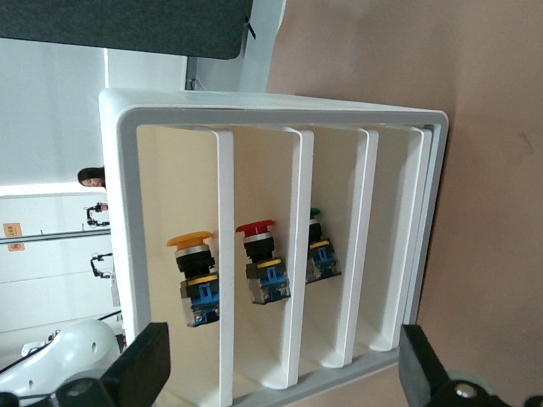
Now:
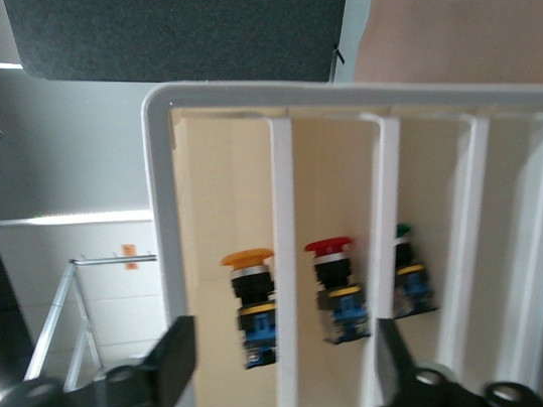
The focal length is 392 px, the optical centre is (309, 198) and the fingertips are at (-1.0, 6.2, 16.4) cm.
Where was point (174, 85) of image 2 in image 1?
[141, 106]
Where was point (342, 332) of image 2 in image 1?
[267, 295]
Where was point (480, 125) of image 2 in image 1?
[372, 136]
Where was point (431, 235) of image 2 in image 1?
[336, 217]
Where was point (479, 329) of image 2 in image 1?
[370, 289]
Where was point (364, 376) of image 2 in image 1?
[284, 327]
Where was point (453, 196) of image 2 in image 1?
[353, 188]
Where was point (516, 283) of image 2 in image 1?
[397, 252]
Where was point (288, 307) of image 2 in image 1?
[227, 278]
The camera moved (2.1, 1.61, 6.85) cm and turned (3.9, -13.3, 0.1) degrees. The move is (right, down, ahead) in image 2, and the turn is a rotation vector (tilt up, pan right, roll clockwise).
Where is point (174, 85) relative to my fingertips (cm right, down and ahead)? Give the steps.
Same point in image 1: (141, 106)
Lens distortion: small
With the camera's turn undone = (141, 106) rotated by (-3.9, 13.3, -0.1) degrees = (242, 139)
Shift in x = 242 − 174 = 68 px
Pixels from centre = 242 − 309 = -67 px
Depth = (focal length × move right − pixels from centre × move ahead) ÷ shift = (392 × 2.1 − (-67) × 6.85) ÷ 68 = (823.2 − (-458.95)) ÷ 68 = 1282.15 ÷ 68 = 18.9 cm
Right of the camera = (x − centre x) × depth ÷ focal length = (174 − 309) × 18.9 ÷ 392 = -6.5 cm
Down from the camera = (y − centre y) × depth ÷ focal length = (85 − 198) × 18.9 ÷ 392 = -5.4 cm
Offset = (right, down, depth) − fingertips = (-6.5, -5.4, 18.9) − (-1.0, 6.2, 16.4) = (-5.5, -11.6, 2.5) cm
Between the fingers? no
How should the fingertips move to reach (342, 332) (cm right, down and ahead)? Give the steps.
Same point in image 1: (267, 295)
Lens distortion: small
With the camera's turn undone = (267, 295) rotated by (-3.9, 13.3, -0.1) degrees = (359, 324)
Shift in x = 359 − 342 = 17 px
Pixels from centre = 359 − 309 = 50 px
Depth = (focal length × move right − pixels from centre × move ahead) ÷ shift = (392 × 2.1 − 50 × 6.85) ÷ 17 = (823.2 − 342.5) ÷ 17 = 480.7 ÷ 17 = 28.3 cm
Right of the camera = (x − centre x) × depth ÷ focal length = (342 − 309) × 28.3 ÷ 392 = 2.4 cm
Down from the camera = (y − centre y) × depth ÷ focal length = (332 − 198) × 28.3 ÷ 392 = 9.7 cm
Offset = (right, down, depth) − fingertips = (2.4, 9.7, 28.3) − (-1.0, 6.2, 16.4) = (3.4, 3.5, 11.9) cm
Between the fingers? no
